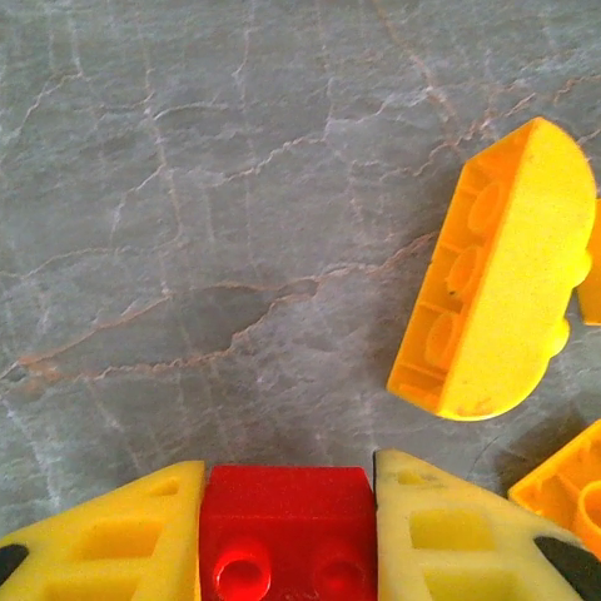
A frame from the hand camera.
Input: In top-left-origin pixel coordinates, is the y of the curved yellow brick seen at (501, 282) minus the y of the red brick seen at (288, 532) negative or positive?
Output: Negative
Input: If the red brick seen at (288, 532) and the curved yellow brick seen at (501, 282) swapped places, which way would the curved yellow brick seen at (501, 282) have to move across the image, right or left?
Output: Left
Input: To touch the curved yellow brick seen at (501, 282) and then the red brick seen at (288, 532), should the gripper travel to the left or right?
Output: Left
